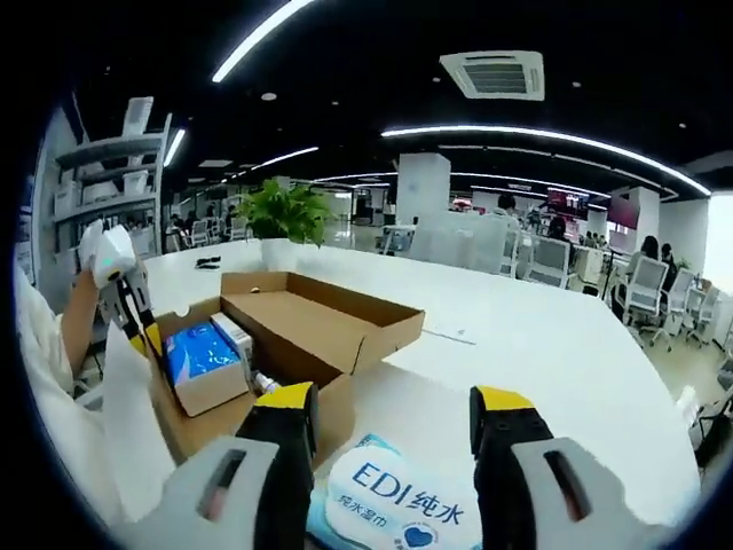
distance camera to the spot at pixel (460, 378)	0.33 metres
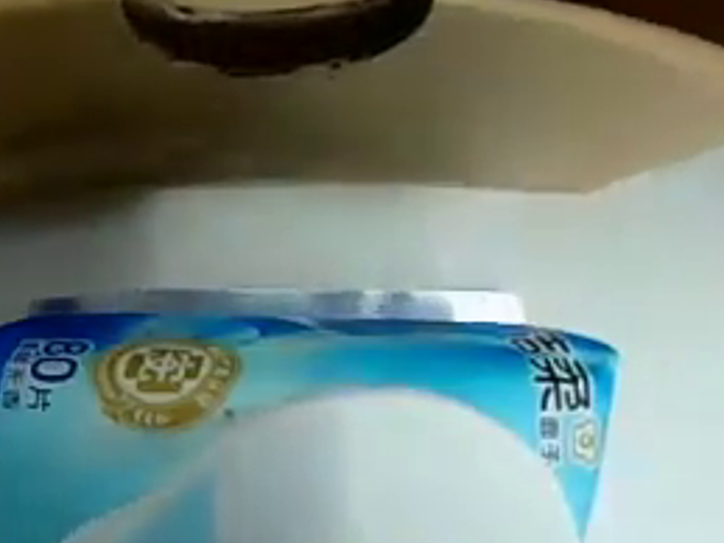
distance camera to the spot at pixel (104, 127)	0.08 metres
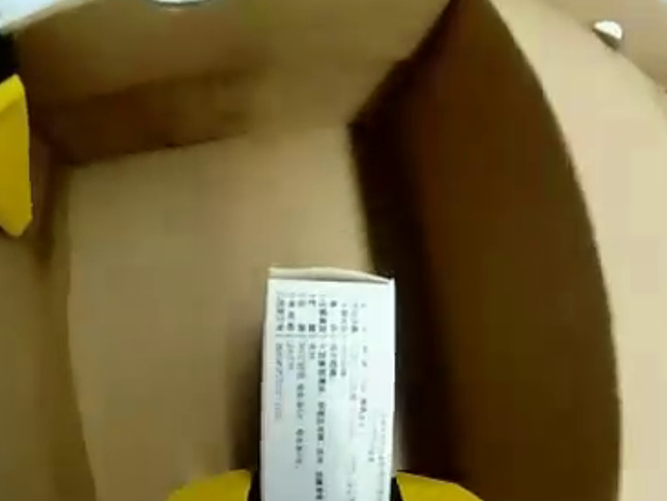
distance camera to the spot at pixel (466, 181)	0.11 metres
